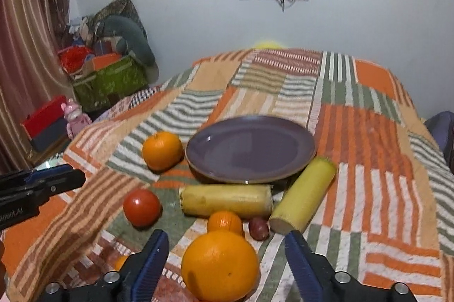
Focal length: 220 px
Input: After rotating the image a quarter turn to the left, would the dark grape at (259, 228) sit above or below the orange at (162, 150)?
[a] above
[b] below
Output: [a] above
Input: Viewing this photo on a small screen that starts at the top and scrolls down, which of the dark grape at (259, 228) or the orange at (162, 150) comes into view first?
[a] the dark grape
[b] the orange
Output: [b] the orange
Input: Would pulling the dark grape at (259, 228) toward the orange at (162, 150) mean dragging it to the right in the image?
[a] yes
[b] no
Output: [b] no
